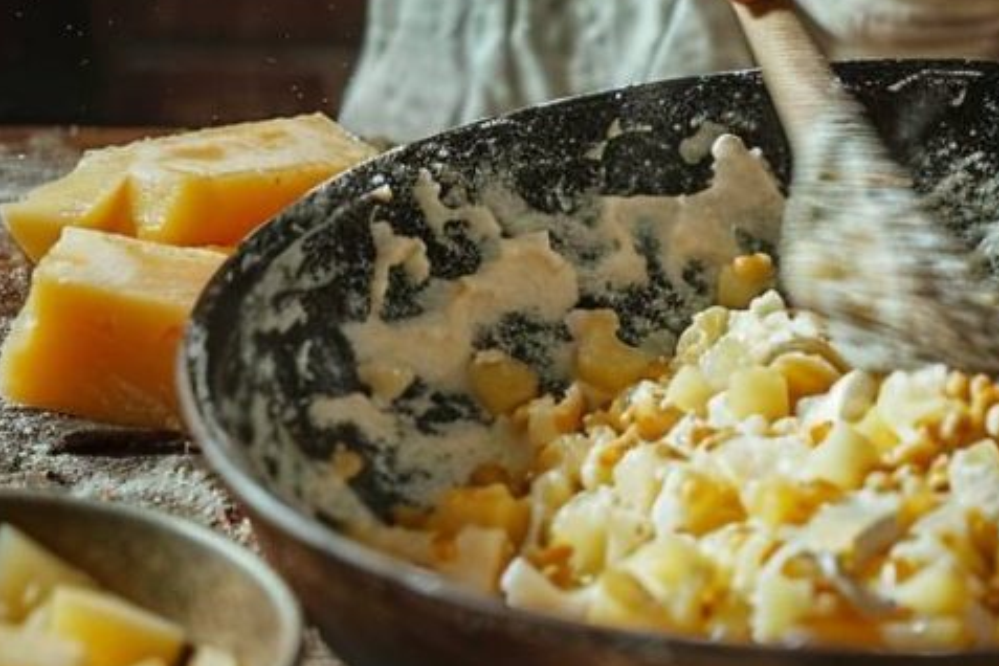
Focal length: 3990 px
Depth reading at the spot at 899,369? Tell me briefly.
I'd say 112.9 cm.
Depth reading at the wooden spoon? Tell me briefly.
I'd say 113.1 cm.
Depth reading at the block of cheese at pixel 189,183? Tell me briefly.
I'd say 122.8 cm.
